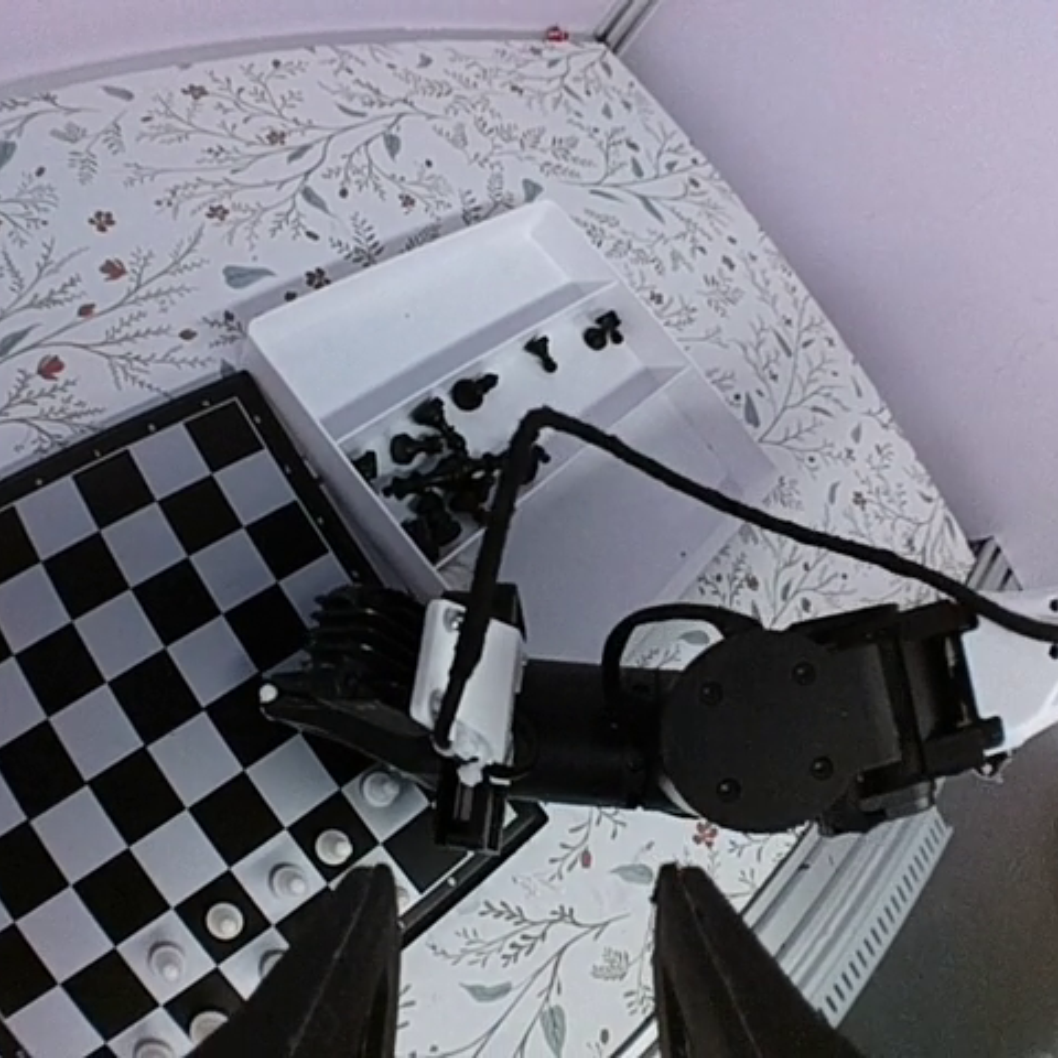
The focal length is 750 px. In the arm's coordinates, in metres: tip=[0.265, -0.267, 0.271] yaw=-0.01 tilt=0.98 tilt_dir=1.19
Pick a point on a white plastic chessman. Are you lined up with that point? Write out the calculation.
White plastic chessman: pixel (333, 847)
Spot straight below the gripper: (257, 854)
Gap right in the picture: about 0.033 m
Gap up in the picture: about 0.005 m
Picture right, in the arm's axes = (cos(yaw), sin(yaw)) = (cos(-0.01), sin(-0.01)) = (1.000, -0.010)
Picture up, in the arm's axes = (-sin(yaw), cos(yaw)) = (0.010, 1.000)
Move = gap right * picture right + gap up * picture up = 0.033 * (1.000, -0.010) + 0.005 * (0.010, 1.000) = (0.033, 0.005) m
New position = tip + move = (0.265, -0.267) + (0.033, 0.005) = (0.298, -0.262) m
Length of the move = sqrt(0.033^2 + 0.005^2) = 0.033 m
Lined up (within 0.02 m)? 0.033 >= 0.02, so no
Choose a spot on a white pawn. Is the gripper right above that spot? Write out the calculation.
White pawn: pixel (382, 792)
Spot straight below the gripper: (257, 854)
Gap right in the picture: about 0.056 m
Gap up in the picture: about 0.033 m
Picture right, in the arm's axes = (cos(yaw), sin(yaw)) = (cos(-0.01), sin(-0.01)) = (1.000, -0.010)
Picture up, in the arm's axes = (-sin(yaw), cos(yaw)) = (0.010, 1.000)
Move = gap right * picture right + gap up * picture up = 0.056 * (1.000, -0.010) + 0.033 * (0.010, 1.000) = (0.056, 0.032) m
New position = tip + move = (0.265, -0.267) + (0.056, 0.032) = (0.321, -0.235) m
Length of the move = sqrt(0.056^2 + 0.032^2) = 0.064 m
Lined up (within 0.02 m)? 0.064 >= 0.02, so no
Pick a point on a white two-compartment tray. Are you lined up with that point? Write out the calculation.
White two-compartment tray: pixel (607, 545)
Spot straight below the gripper: (257, 854)
Gap right in the picture: about 0.193 m
Gap up in the picture: about 0.189 m
Picture right, in the arm's axes = (cos(yaw), sin(yaw)) = (cos(-0.01), sin(-0.01)) = (1.000, -0.010)
Picture up, in the arm's axes = (-sin(yaw), cos(yaw)) = (0.010, 1.000)
Move = gap right * picture right + gap up * picture up = 0.193 * (1.000, -0.010) + 0.189 * (0.010, 1.000) = (0.195, 0.187) m
New position = tip + move = (0.265, -0.267) + (0.195, 0.187) = (0.460, -0.080) m
Length of the move = sqrt(0.195^2 + 0.187^2) = 0.270 m
Lined up (within 0.02 m)? 0.270 >= 0.02, so no
